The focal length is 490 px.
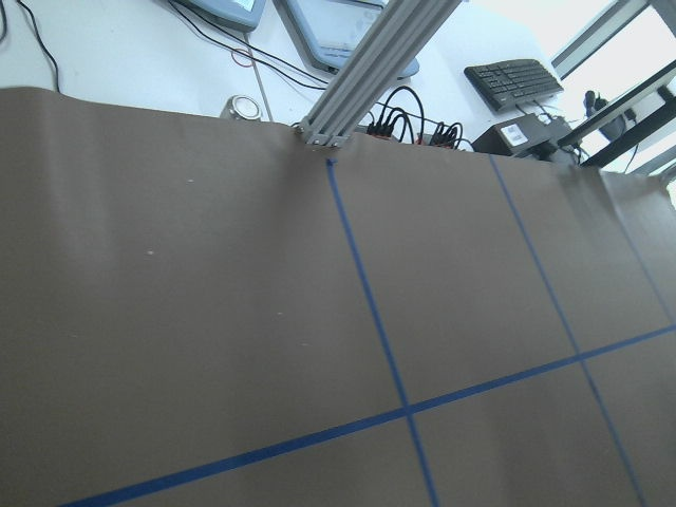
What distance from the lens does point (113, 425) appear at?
1.293 ft

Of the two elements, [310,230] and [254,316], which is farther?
[310,230]

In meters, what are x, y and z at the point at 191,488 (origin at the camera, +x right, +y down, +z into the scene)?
(-0.120, 0.191, 0.401)

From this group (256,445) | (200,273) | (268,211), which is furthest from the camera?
(268,211)

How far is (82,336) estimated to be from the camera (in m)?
0.41

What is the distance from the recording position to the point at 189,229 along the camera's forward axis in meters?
0.50

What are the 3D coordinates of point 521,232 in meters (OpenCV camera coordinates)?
(0.302, -0.037, 0.809)

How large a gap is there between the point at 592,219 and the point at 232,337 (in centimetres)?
74.8

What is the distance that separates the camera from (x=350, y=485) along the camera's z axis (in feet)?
1.58

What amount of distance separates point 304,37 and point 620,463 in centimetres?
85.4

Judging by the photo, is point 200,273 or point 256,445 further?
point 200,273

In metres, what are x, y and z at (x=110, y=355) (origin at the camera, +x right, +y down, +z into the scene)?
(-0.192, 0.084, 0.414)

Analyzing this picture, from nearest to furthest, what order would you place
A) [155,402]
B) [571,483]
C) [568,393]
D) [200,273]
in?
[155,402] < [200,273] < [571,483] < [568,393]

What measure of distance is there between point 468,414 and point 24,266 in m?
0.49

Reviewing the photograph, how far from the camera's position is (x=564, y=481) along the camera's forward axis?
0.63 m

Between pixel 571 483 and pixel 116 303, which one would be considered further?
pixel 571 483

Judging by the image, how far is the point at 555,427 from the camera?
2.168ft

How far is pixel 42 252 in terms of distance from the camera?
0.42 meters

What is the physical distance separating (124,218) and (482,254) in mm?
502

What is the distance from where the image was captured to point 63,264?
1.386 ft

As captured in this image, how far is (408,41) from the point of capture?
556 millimetres

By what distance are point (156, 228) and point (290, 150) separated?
227 mm

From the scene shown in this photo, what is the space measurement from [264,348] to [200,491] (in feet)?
0.47
